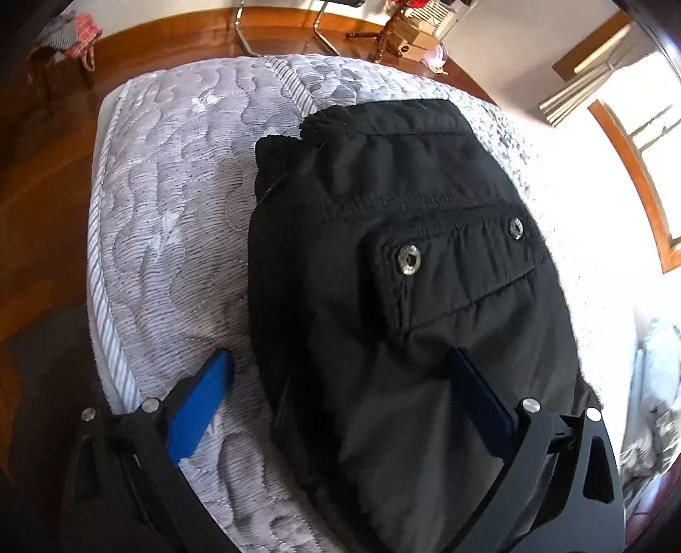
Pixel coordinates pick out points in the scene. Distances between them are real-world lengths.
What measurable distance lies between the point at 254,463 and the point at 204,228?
0.118m

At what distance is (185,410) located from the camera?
0.205 feet

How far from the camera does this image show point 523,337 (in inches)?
4.07

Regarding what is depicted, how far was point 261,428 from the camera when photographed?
3.96 inches

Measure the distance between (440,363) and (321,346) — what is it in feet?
0.160

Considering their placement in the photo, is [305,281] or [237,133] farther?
[237,133]

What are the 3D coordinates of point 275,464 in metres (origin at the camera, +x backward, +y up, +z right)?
(-0.095, -0.085, -0.031)

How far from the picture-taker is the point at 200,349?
0.103 metres

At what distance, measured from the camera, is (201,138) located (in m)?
0.135

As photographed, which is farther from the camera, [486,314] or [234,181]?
[234,181]

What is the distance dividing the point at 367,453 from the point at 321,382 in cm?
3.2

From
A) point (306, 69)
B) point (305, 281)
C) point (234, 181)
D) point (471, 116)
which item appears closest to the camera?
point (305, 281)

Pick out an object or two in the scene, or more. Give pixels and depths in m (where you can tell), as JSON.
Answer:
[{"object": "quilted mattress", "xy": [170, 204], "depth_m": 0.116}, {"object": "window", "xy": [647, 141]}, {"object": "wooden floor", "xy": [51, 179]}, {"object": "flapped pocket", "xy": [460, 277]}]

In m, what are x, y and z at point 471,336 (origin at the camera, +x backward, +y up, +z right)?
(-0.101, -0.025, 0.056)

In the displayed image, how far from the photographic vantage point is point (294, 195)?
0.101 metres

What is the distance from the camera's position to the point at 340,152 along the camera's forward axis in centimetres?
10.9

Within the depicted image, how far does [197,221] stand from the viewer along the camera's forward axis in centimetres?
12.0
